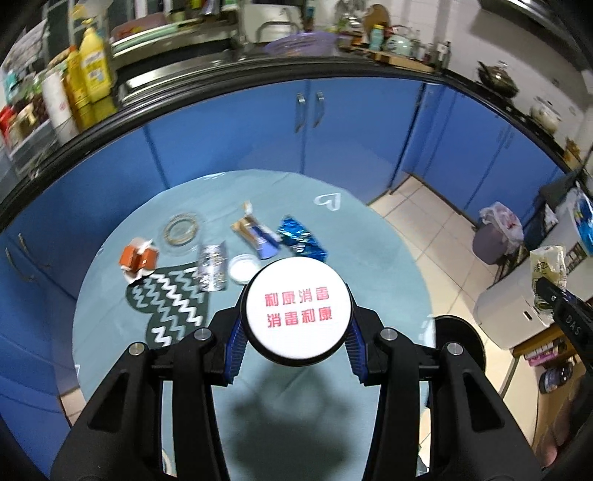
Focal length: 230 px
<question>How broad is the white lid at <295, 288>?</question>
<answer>4.2 centimeters, roughly.</answer>
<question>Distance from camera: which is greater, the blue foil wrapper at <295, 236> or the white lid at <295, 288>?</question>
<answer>Looks like the blue foil wrapper.</answer>
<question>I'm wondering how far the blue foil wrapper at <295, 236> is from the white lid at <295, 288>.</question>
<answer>Approximately 21.1 centimeters.</answer>
